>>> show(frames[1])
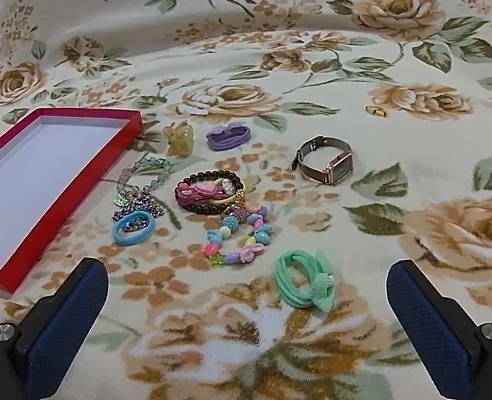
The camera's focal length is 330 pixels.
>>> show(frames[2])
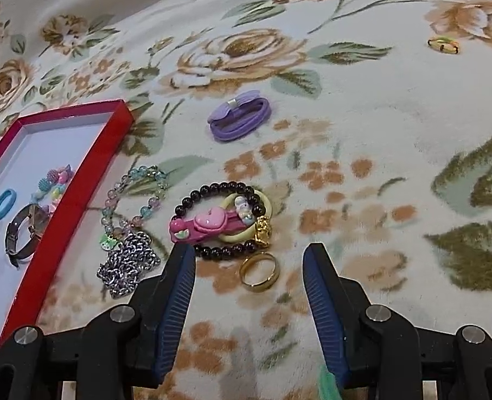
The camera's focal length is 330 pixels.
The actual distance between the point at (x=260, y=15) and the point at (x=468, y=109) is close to 27.2 centimetres.
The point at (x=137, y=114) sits 33.3 centimetres from the camera.
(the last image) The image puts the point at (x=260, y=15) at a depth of 35.8 centimetres.
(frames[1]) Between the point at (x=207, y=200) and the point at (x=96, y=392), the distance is 19.7 centimetres.
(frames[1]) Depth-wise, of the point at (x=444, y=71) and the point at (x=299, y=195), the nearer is the point at (x=299, y=195).
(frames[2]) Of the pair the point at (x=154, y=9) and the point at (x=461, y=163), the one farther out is the point at (x=154, y=9).
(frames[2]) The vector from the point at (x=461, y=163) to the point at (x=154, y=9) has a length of 50.3 centimetres.
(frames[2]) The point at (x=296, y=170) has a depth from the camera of 21.7 centimetres.
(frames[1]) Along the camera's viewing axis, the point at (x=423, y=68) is 48.9 centimetres out.
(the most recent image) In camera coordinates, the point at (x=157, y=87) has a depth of 34.3 centimetres.
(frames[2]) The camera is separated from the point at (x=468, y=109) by 18.9 centimetres.
